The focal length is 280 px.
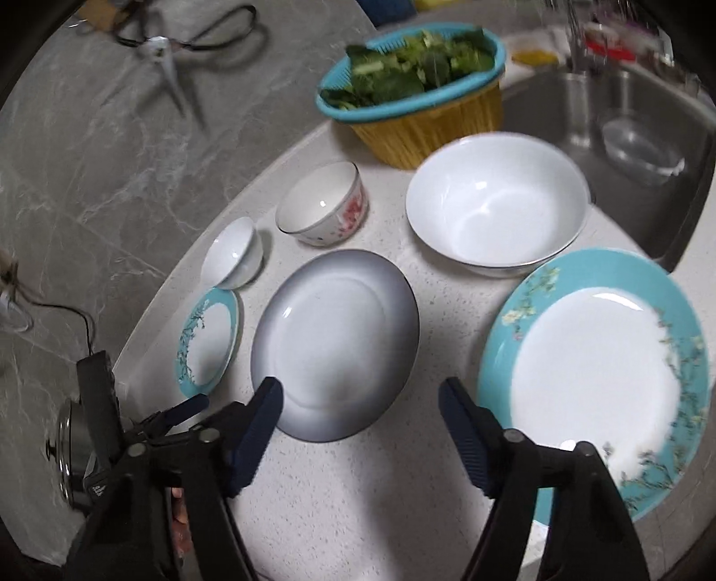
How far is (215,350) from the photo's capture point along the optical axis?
1.225ft

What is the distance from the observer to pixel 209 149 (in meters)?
0.342

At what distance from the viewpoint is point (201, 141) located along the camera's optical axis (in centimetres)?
32.3

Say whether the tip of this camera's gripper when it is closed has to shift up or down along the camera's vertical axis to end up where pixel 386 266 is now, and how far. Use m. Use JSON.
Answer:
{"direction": "up", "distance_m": 0.080}

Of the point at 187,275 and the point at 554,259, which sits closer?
the point at 554,259

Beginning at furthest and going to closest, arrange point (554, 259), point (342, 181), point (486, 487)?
point (342, 181)
point (554, 259)
point (486, 487)

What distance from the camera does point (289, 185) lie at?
1.447ft

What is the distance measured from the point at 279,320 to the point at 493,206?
0.886ft

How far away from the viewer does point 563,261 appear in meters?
0.176

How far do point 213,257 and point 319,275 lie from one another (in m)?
0.209

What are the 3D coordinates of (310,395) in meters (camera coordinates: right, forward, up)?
(-0.049, 0.256, -0.084)

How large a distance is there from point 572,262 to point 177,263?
2.039 feet

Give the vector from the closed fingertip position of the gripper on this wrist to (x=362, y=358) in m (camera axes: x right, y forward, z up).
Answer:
(0.001, 0.115, -0.007)

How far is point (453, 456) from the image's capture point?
0.595 feet

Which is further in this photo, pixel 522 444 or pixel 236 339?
pixel 236 339

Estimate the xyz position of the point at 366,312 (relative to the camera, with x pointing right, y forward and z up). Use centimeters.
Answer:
(0.6, 26.3, -0.2)

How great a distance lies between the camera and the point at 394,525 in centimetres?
17.2

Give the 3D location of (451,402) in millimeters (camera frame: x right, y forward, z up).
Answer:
(34, 95, -35)

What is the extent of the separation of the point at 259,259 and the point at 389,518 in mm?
349

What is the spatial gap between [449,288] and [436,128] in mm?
164

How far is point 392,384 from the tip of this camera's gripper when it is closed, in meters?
0.097

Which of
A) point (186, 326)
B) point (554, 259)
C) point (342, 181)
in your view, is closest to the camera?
point (554, 259)

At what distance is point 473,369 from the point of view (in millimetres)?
201

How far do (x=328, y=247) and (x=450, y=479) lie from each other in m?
0.280

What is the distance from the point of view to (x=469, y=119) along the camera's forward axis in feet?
0.684

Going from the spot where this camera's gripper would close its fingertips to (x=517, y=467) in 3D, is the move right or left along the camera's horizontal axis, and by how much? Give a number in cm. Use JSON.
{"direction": "right", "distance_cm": 4.2}

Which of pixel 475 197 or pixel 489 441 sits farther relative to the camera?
pixel 475 197
